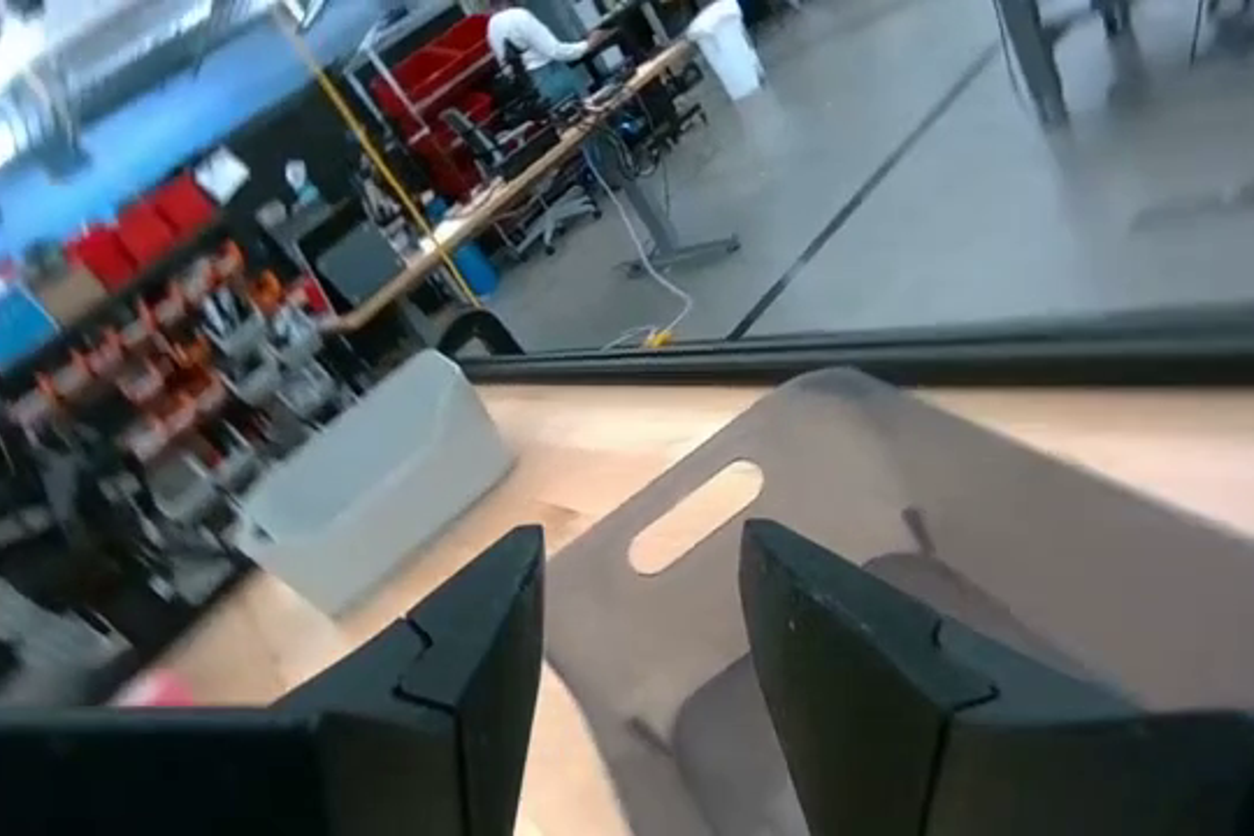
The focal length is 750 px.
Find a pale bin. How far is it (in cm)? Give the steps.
Pixel: (382, 491)
Edges: (270, 572), (479, 399)
Span in the image = √((479 − 270)² + (572 − 399)²) = 271 px
Actual span ≈ 18.4 cm
Depth = focal length × actual span / span in the image = 750 × 18.4 / 271 = 50.9 cm
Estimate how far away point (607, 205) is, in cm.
503.3
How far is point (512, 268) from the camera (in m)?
5.253
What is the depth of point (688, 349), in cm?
49.8
